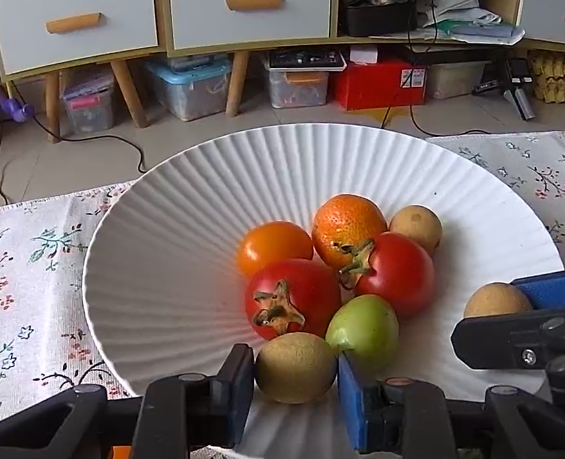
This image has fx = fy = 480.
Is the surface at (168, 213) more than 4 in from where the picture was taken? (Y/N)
Y.
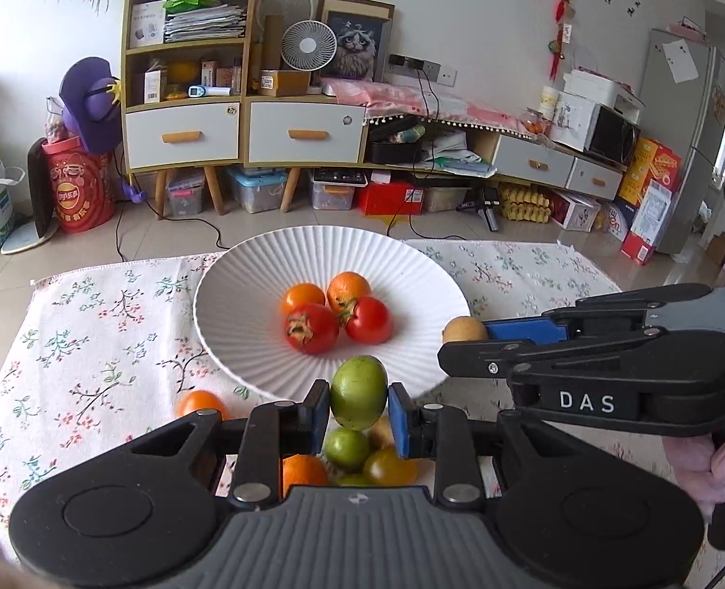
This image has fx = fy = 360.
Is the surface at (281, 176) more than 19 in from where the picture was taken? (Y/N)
Y.
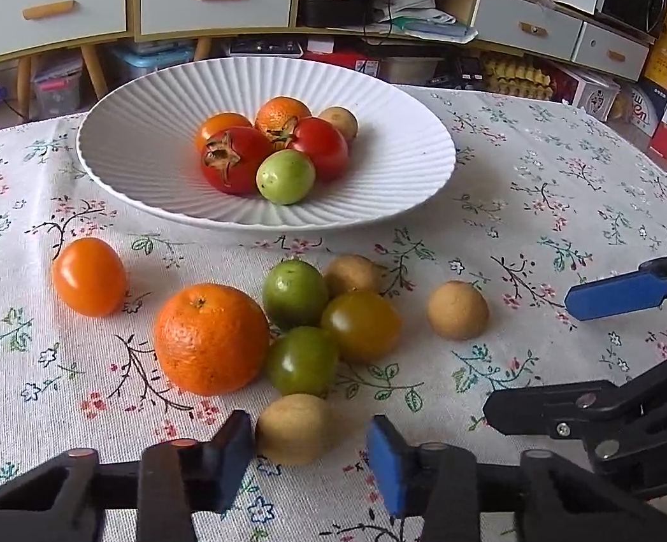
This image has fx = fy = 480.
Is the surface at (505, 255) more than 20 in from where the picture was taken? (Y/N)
N.
